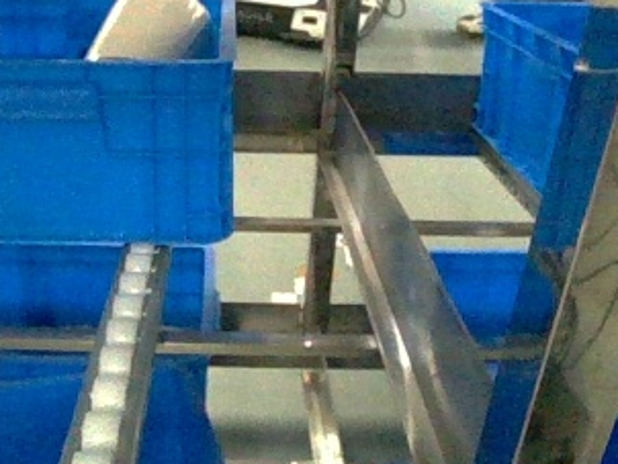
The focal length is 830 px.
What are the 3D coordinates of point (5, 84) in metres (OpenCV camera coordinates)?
(-0.238, -0.115, 0.629)

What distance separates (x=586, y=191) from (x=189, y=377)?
83.7cm

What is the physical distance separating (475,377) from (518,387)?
0.500 feet

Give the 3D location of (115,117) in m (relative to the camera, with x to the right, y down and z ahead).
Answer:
(-0.154, -0.091, 0.650)

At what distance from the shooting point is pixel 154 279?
2.233ft

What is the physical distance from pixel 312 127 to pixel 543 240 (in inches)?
30.50

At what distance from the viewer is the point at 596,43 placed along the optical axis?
10.99 inches

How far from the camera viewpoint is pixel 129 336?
59.8cm

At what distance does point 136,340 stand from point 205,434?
449 millimetres

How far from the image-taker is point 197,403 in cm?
103.6

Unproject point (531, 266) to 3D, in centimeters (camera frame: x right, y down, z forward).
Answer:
(8.8, 1.3, 34.4)

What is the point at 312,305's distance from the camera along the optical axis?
1.254m

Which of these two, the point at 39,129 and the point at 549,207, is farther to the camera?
the point at 39,129

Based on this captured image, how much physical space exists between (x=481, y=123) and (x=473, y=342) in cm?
56.6

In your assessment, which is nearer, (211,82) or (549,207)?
(549,207)

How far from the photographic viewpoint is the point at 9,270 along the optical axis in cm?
119.6

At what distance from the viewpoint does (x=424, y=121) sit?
3.604 feet

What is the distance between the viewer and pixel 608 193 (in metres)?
0.293

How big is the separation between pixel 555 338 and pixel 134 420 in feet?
0.990

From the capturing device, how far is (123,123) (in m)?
0.654
